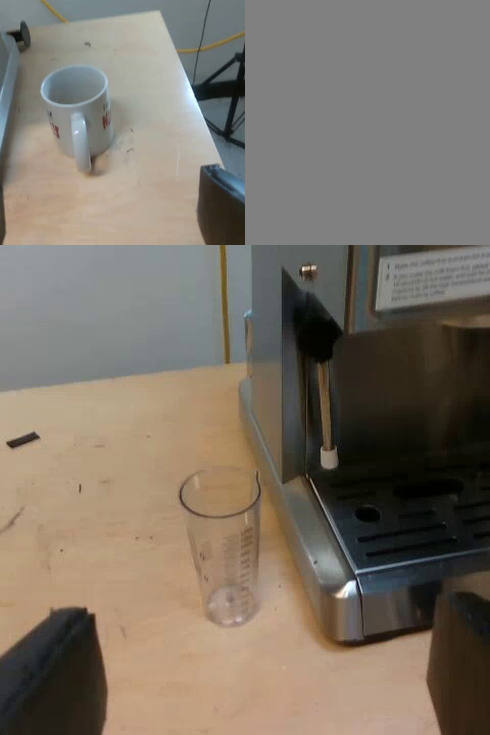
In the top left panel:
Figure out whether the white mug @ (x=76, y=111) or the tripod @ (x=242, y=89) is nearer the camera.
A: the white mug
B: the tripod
A: the white mug

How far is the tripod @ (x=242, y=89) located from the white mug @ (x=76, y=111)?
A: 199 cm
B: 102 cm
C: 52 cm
B: 102 cm

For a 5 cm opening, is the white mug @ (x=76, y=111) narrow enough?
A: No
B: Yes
A: No

